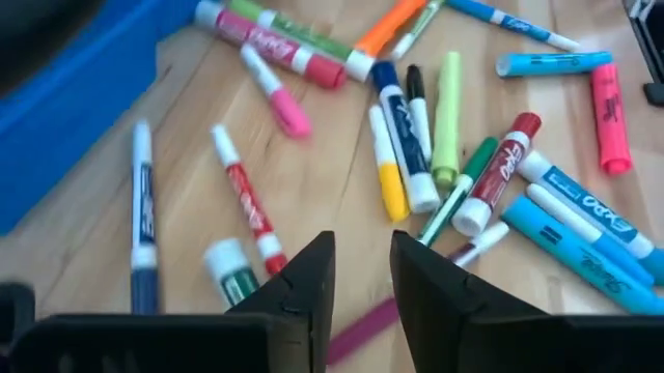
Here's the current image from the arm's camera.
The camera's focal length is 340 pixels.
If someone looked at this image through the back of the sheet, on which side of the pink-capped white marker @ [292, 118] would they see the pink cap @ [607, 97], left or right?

left

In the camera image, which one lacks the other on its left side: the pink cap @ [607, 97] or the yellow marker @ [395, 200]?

the yellow marker

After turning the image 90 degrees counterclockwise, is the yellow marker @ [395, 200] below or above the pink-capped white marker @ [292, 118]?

above

